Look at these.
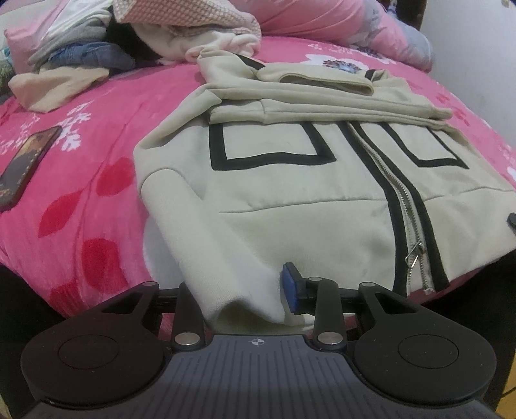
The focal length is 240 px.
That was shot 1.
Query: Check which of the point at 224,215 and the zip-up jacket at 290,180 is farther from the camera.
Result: The zip-up jacket at 290,180.
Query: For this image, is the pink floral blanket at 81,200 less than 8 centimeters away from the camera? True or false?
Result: False.
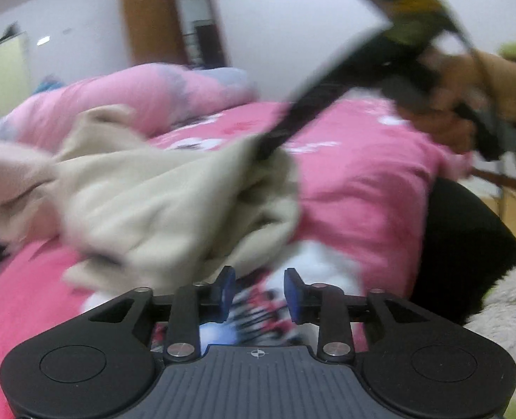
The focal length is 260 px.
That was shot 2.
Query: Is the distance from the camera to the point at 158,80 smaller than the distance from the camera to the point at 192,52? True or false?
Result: True.
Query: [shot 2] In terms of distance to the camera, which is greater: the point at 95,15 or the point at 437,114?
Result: The point at 95,15.
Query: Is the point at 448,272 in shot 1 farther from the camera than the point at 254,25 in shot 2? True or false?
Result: False.
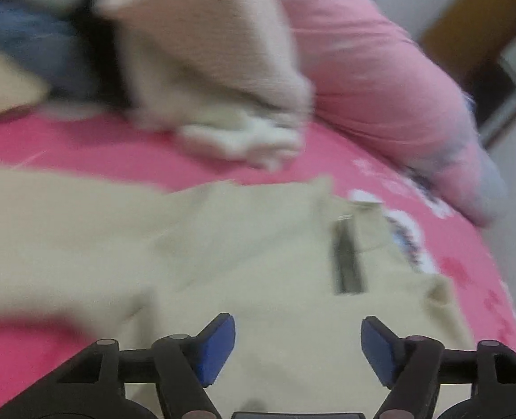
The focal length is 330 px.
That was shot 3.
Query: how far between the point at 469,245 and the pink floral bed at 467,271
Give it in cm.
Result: Roughly 19.2 centimeters.
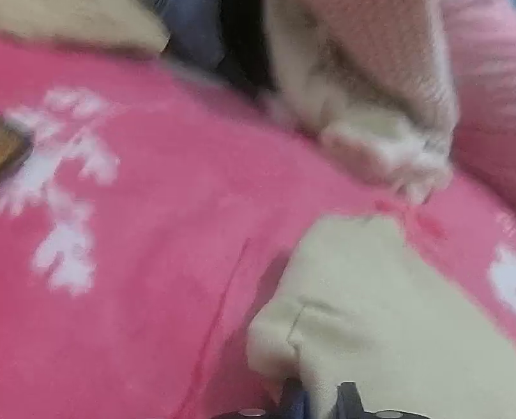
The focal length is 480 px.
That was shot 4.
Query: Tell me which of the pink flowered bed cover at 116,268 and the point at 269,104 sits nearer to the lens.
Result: The pink flowered bed cover at 116,268.
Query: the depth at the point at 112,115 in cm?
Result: Roughly 29.7 centimeters.
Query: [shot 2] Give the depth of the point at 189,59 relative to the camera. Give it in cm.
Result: Roughly 237.9 centimeters.
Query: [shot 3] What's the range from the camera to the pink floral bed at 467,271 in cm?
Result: Roughly 62.1 centimeters.
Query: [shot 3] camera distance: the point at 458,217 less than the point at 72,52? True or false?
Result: False.
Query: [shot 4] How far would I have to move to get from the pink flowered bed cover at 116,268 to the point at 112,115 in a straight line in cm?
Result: Roughly 13.8 centimeters.
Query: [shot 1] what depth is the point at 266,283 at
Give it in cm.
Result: Roughly 12.6 centimeters.
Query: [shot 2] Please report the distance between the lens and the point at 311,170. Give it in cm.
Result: Roughly 31.3 centimeters.
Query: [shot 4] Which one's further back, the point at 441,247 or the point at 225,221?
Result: The point at 441,247.
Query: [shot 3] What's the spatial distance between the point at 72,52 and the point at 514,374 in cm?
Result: Roughly 43.2 centimeters.
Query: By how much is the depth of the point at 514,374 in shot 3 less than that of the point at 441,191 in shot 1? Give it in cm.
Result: 13.2 centimeters.
